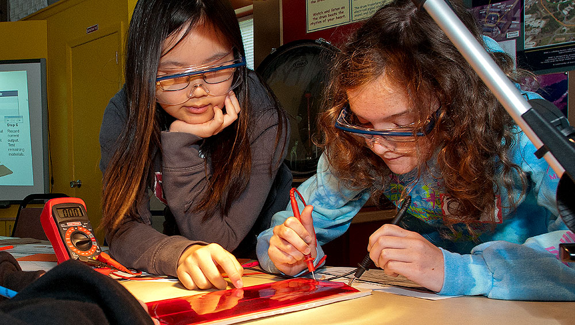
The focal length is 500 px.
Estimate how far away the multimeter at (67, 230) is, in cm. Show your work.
Edges: (59, 197), (81, 261)
Physical size: about 14.4 cm
Apparent size = sqrt((81 - 59)^2 + (261 - 197)^2) = 68 px
Distance = focal length * physical size / apparent size = 500 * 14.4 / 68 = 105.9 cm
